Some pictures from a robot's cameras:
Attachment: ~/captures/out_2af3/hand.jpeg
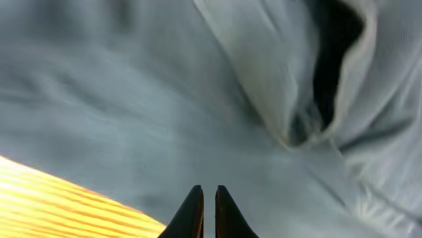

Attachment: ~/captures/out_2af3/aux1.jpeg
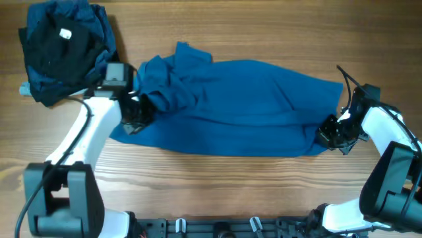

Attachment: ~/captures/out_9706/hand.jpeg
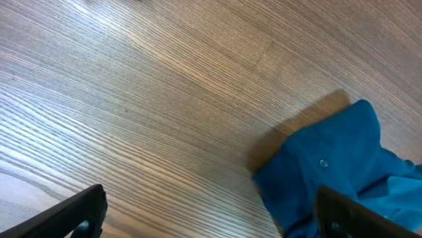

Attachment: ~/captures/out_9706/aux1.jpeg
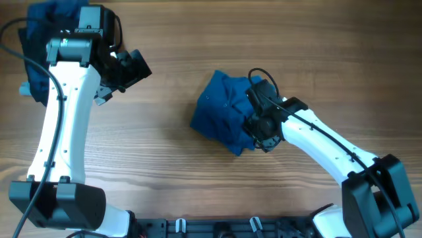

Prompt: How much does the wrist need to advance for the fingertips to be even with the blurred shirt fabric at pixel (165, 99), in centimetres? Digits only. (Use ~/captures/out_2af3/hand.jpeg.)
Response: 6.4

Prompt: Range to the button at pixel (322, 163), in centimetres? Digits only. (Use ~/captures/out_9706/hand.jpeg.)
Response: 30.0

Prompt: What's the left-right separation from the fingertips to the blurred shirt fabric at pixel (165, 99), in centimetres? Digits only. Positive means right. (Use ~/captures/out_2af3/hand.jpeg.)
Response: -3.0

